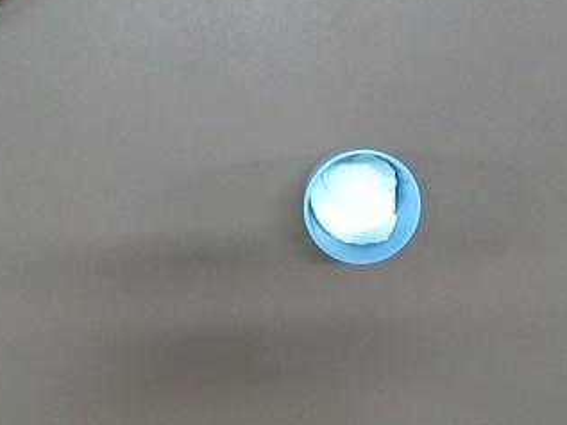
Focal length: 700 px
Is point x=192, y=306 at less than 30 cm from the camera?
Nope
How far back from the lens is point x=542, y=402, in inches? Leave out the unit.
24.0
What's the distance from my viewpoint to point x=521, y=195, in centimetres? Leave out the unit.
57.6
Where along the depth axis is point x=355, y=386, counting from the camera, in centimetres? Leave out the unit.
60.2
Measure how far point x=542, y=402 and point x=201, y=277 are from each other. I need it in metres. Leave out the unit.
0.317
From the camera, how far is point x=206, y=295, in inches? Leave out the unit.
22.9
